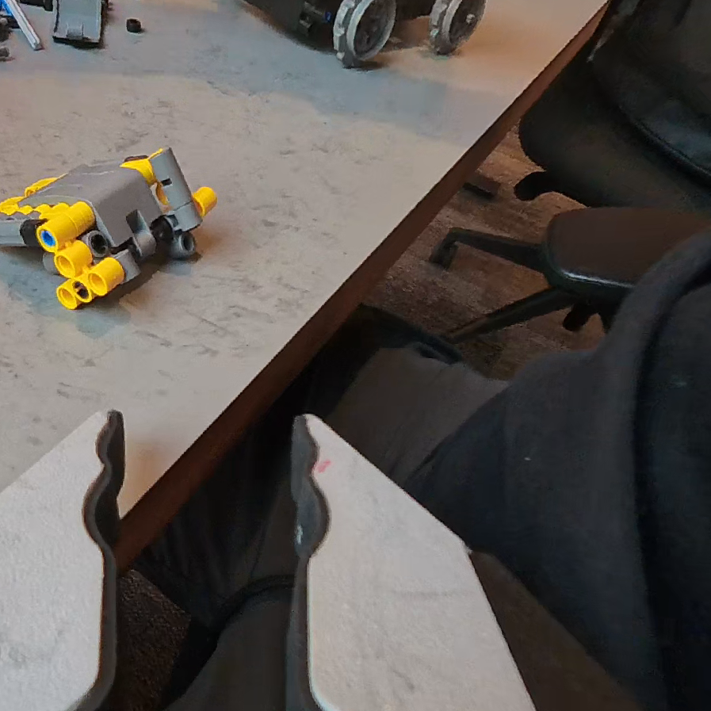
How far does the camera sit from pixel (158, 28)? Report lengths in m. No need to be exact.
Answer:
0.37 metres.
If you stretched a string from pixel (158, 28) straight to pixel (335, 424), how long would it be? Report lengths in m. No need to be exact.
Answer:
0.23 metres.
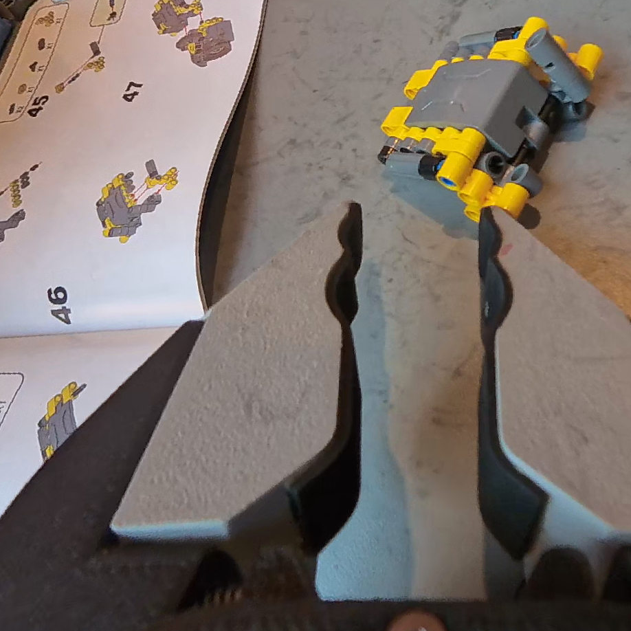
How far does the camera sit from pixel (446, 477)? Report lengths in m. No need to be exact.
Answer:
0.14 metres.
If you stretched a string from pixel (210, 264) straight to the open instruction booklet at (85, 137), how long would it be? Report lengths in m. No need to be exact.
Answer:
0.08 metres.
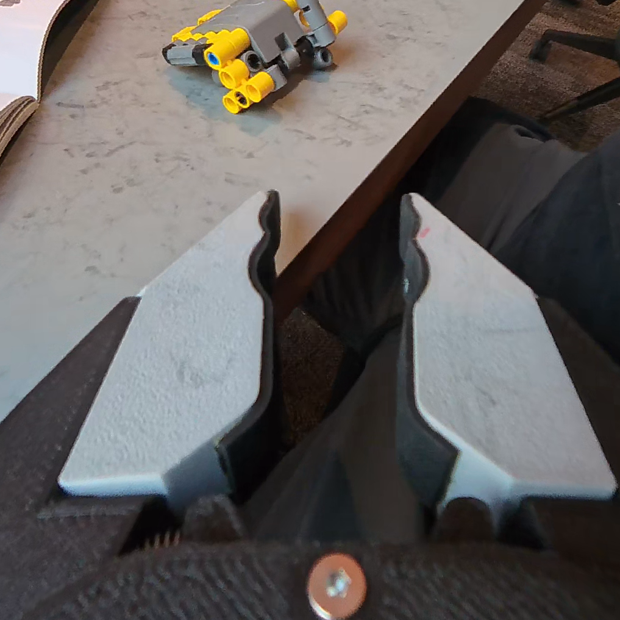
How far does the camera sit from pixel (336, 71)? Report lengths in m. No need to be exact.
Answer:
0.20 metres.
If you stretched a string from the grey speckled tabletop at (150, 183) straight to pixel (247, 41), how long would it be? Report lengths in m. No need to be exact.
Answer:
0.06 metres.
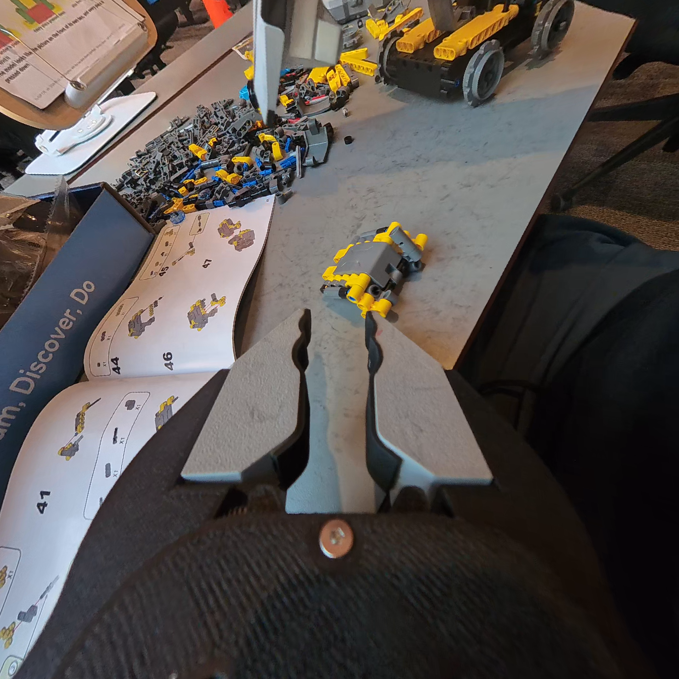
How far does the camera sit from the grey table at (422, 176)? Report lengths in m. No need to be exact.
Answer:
0.23 metres.
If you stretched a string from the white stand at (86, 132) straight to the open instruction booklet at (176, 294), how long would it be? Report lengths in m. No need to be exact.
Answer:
0.51 metres.
